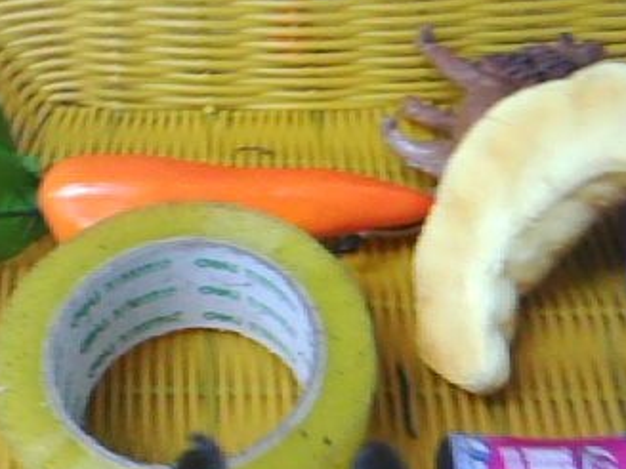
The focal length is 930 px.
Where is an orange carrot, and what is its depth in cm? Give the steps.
Position in the image: (86, 187)
Edge pixels: (39, 197), (428, 194)
Size in pixels = √((428 − 39)² + (197 − 194)²) = 389 px
Physical size ≈ 14.0 cm
Depth = focal length × physical size ÷ size in pixels = 930 × 14.0 ÷ 389 = 33.5 cm
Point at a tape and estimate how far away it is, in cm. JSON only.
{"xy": [142, 277], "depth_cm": 30.3}
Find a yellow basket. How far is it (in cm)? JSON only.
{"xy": [231, 44], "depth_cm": 39.2}
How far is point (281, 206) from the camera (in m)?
0.335
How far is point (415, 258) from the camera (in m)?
0.330
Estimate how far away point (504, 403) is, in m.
0.310
